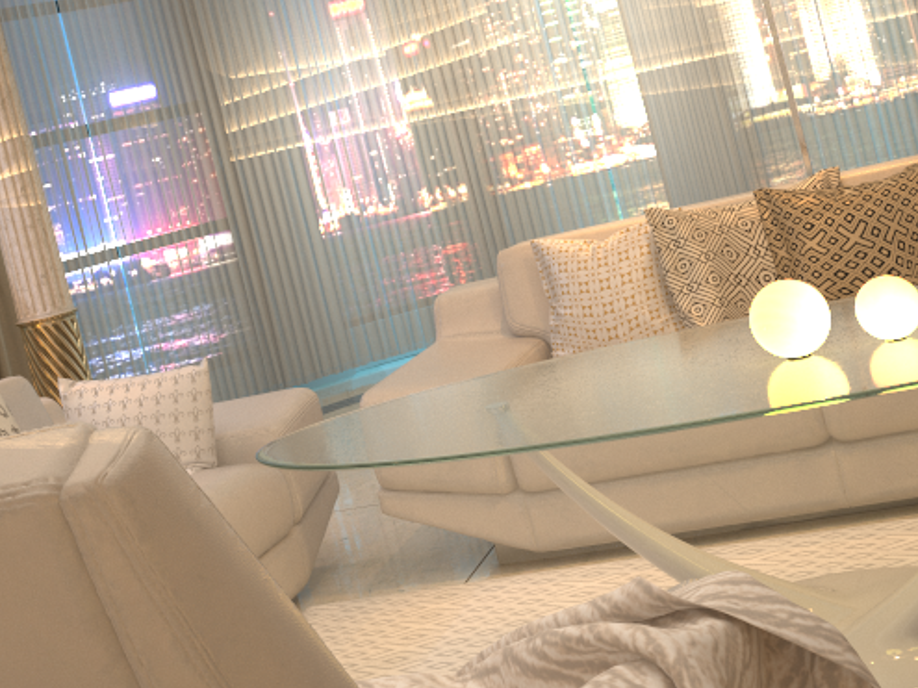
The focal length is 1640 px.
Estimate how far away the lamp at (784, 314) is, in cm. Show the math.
Edge pixels: (748, 318), (830, 318)
True size ≈ 15.1 cm
Size in the image = 830 - 748 = 82 px
Depth = focal length × true size / size in the image = 1640 × 15.1 / 82 = 302.0 cm
